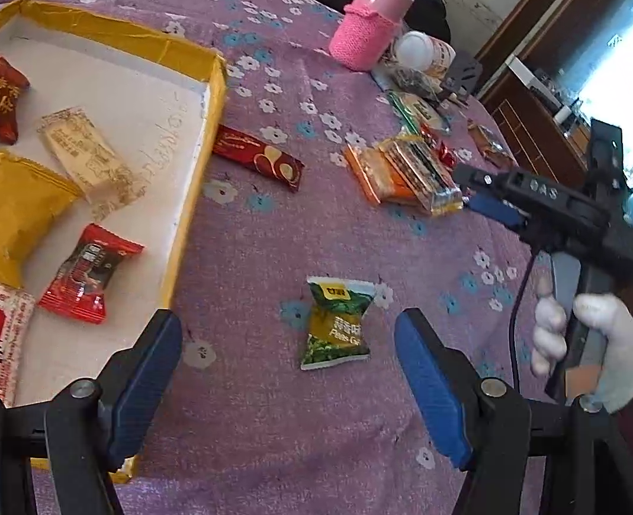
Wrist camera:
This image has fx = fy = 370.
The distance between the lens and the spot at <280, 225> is 0.272 m.
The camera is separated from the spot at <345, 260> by 0.288 m.
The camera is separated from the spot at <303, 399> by 0.209 m.
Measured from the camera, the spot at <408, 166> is 0.348 m away.
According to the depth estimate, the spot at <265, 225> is 0.264 m from the camera.
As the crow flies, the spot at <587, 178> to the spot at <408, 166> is 0.178 m.
